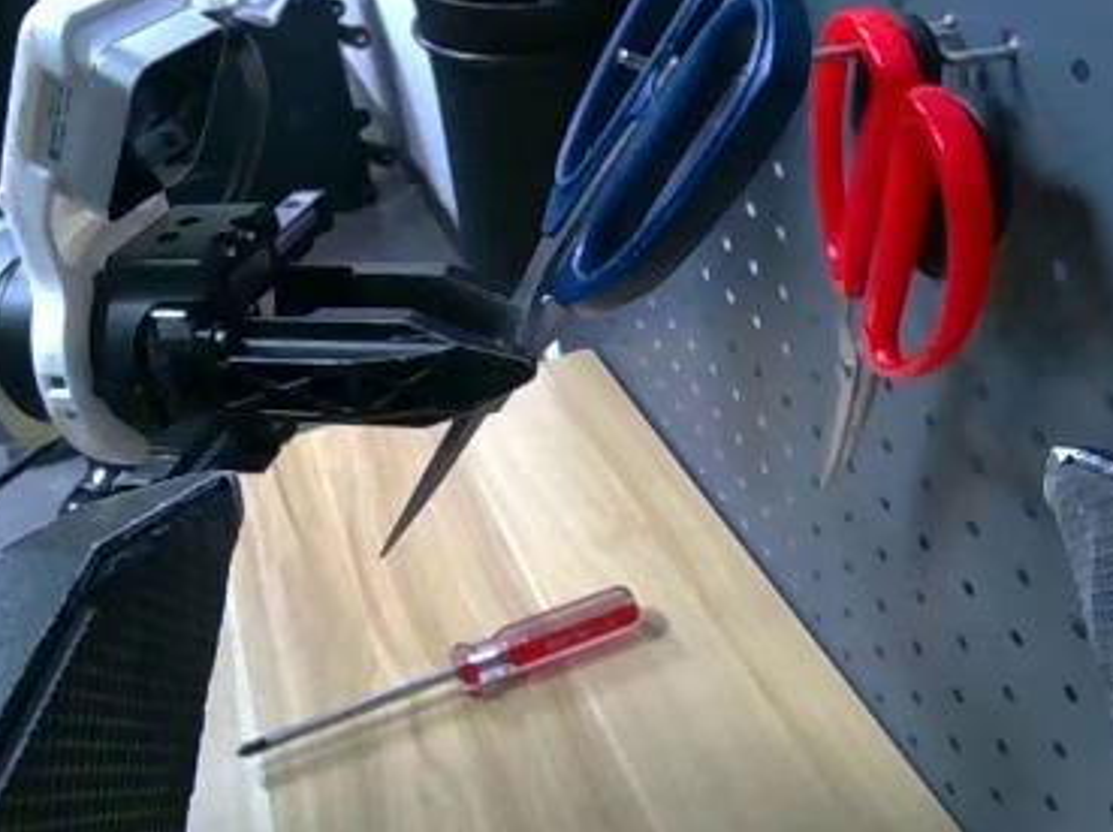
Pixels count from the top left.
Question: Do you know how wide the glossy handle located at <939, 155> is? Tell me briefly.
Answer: The glossy handle located at <939, 155> has a width of 2.6 cm.

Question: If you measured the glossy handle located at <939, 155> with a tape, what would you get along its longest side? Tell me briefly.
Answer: The object referred to as the glossy handle located at <939, 155> is roughly 6.7 cm long.

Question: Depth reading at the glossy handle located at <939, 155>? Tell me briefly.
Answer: The z-distance from the camera to the glossy handle located at <939, 155> is 25.8 cm.

